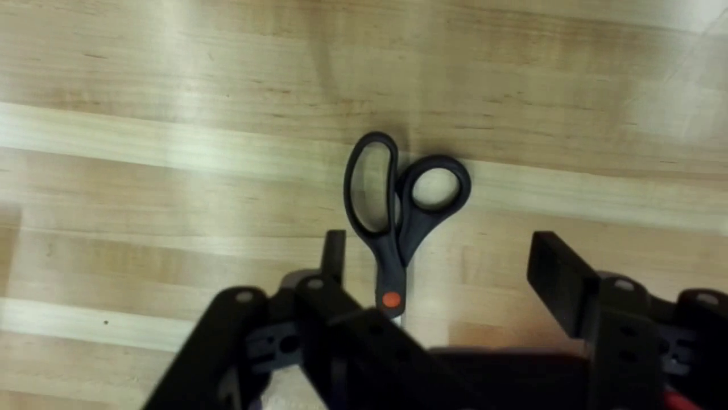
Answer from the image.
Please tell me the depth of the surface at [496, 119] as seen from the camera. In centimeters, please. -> about 23.7 cm
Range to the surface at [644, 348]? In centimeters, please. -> about 8.7 cm
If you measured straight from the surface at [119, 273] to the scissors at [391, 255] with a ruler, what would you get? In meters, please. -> about 0.185 m
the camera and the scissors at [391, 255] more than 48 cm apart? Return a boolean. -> false
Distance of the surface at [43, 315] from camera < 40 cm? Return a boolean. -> true
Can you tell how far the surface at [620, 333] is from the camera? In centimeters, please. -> about 9.1 cm
